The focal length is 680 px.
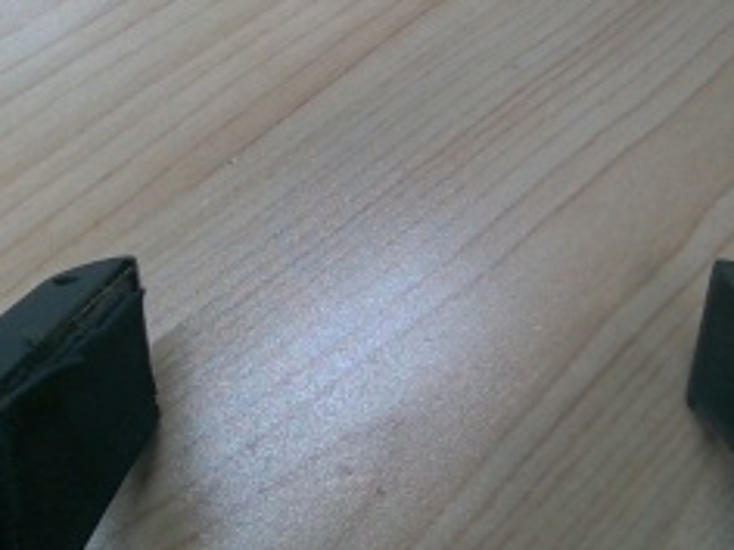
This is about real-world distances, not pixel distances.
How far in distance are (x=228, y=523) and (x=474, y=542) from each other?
1.36 inches

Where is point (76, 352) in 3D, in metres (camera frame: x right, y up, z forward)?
(-0.027, -0.007, 0.064)

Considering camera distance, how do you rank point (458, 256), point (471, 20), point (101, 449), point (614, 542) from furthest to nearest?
point (471, 20), point (458, 256), point (614, 542), point (101, 449)

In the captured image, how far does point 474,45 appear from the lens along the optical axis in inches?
5.32

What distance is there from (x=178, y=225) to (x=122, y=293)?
0.043 metres

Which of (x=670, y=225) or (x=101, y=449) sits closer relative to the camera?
(x=101, y=449)

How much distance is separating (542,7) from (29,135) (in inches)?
4.04

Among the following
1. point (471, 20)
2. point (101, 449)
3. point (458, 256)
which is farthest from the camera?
point (471, 20)

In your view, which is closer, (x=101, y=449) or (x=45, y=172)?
(x=101, y=449)

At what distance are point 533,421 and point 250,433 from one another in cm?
4.2

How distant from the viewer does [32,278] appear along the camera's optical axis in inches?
4.37

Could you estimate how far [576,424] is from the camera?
0.328ft

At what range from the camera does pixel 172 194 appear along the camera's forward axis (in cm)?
11.9

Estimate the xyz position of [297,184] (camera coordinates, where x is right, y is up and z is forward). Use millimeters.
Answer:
(-12, 16, 120)

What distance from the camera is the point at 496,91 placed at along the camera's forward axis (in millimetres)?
130

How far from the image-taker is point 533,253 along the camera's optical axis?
114 mm

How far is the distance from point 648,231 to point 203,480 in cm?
8.3

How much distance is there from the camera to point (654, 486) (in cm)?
9.6

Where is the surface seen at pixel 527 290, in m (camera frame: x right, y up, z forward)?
(0.026, -0.003, 0.110)

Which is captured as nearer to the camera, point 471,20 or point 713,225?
point 713,225

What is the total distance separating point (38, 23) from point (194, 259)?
6.4 centimetres

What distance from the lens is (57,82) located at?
0.130 metres

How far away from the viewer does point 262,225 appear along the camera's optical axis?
116 millimetres
